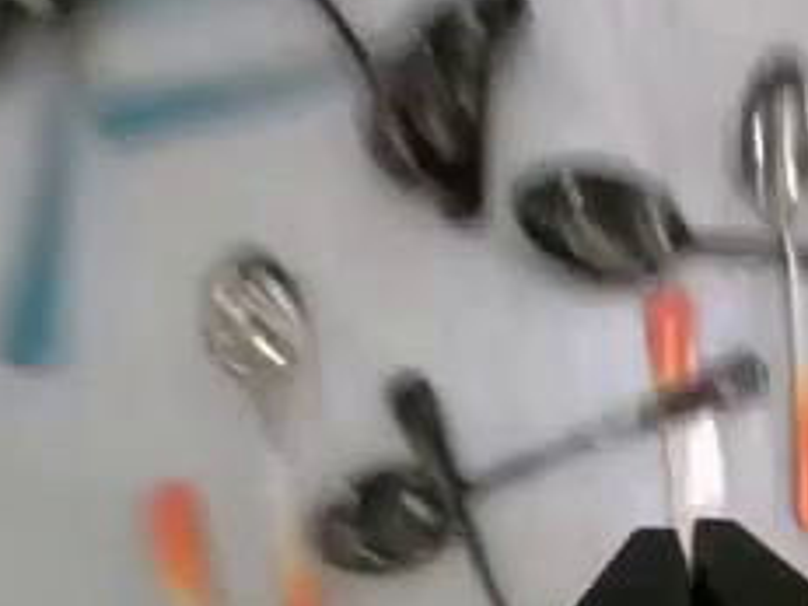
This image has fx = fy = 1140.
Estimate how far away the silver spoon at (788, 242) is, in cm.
44.5
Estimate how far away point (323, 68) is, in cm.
44.0
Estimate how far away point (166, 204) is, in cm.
43.2
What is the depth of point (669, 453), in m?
0.42
